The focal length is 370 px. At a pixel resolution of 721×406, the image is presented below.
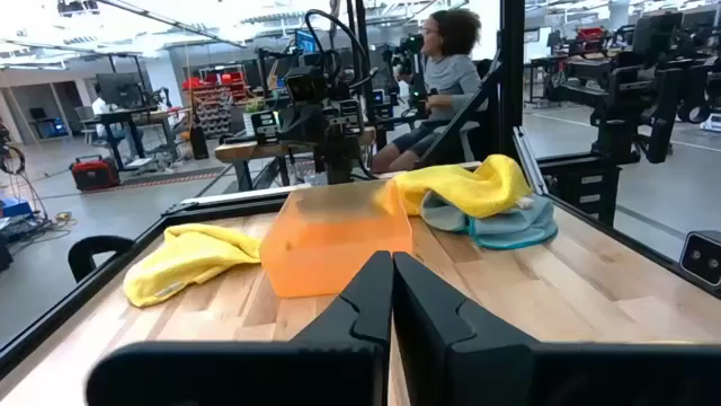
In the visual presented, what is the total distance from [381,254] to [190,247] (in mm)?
492

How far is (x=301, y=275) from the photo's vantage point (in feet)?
1.410

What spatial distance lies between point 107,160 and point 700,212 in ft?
17.338

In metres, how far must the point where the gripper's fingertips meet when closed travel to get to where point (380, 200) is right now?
0.459

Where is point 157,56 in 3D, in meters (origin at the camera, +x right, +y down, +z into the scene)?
(-2.262, -1.643, 3.966)

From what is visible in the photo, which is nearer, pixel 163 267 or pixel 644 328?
pixel 644 328

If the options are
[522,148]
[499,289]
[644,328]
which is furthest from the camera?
[522,148]

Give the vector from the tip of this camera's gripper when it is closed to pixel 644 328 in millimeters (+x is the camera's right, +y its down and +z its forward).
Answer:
(250, 94, 224)

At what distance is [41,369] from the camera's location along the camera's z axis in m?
0.368

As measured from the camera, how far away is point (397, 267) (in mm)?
92

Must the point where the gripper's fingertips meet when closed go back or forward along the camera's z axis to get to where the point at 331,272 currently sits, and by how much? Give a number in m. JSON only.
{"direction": "forward", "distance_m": 0.320}

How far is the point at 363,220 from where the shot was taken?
1.838 ft

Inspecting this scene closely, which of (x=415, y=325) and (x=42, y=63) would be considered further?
(x=42, y=63)

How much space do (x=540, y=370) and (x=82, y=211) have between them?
4429mm

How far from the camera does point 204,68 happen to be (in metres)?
3.668

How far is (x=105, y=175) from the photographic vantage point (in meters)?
4.041

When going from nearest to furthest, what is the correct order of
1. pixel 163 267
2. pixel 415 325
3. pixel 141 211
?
pixel 415 325 < pixel 163 267 < pixel 141 211

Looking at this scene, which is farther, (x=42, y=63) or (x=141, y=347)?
(x=42, y=63)

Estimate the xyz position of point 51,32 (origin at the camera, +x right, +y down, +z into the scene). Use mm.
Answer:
(-3200, -1790, 3706)

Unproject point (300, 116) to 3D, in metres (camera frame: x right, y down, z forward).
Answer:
(-0.098, -0.140, 0.568)

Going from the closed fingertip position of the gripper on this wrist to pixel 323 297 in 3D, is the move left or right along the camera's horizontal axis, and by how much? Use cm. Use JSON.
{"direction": "left", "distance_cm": 5.8}

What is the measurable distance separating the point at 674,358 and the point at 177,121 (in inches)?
189.25

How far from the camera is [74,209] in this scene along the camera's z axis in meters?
3.617

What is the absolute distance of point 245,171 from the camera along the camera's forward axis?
1.883 meters

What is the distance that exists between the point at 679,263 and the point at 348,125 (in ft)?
1.501

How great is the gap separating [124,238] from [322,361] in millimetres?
690

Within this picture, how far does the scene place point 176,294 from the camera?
0.481m
